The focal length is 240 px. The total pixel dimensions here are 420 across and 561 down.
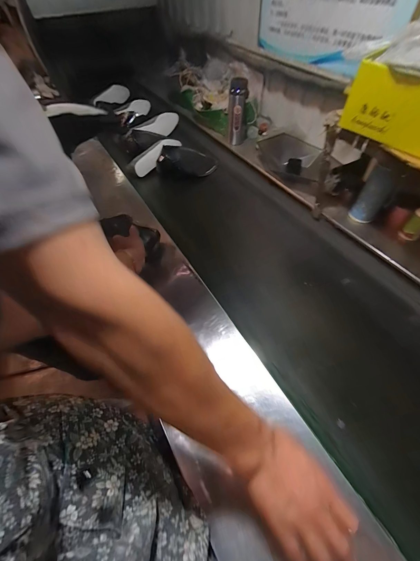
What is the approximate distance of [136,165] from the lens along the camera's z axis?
0.945m

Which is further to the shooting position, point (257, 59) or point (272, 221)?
point (257, 59)

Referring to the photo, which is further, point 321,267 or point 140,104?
point 140,104

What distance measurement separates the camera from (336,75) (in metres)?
0.799

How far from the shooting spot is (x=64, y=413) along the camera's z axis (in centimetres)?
36.4

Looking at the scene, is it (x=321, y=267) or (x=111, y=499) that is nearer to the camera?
(x=111, y=499)

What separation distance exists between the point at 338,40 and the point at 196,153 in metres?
0.572

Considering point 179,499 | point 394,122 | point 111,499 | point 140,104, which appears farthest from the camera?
point 140,104

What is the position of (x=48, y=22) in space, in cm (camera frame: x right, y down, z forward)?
(-76.0, -121.5, 113.3)

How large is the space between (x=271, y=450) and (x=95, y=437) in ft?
0.832

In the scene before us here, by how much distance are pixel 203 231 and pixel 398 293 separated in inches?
26.84

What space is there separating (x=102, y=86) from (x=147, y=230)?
1254 millimetres

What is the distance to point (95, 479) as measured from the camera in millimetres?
311

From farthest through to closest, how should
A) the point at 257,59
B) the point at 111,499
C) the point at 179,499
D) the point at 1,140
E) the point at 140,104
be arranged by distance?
the point at 140,104
the point at 257,59
the point at 179,499
the point at 111,499
the point at 1,140

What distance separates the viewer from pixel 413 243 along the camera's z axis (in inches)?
28.61

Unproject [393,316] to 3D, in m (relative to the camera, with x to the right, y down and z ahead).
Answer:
(0.536, 0.105, 0.700)

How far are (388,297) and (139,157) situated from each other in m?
0.984

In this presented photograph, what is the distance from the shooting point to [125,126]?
47.86 inches

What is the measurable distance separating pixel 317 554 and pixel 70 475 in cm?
29.8

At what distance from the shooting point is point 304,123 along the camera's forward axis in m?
0.990

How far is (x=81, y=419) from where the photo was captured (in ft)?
1.211

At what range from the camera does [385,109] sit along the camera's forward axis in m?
0.484

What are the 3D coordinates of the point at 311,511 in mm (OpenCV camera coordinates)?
(111, 253, 263)
